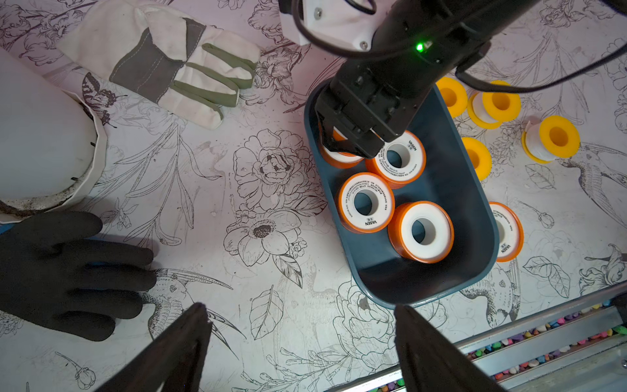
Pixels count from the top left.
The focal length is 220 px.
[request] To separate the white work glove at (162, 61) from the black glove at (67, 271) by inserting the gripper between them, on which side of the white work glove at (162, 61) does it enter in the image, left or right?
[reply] left
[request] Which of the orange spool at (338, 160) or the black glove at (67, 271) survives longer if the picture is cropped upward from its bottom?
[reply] the orange spool
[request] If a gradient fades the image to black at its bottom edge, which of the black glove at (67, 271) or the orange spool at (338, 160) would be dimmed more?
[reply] the black glove
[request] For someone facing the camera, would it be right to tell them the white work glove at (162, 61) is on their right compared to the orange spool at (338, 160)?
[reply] yes
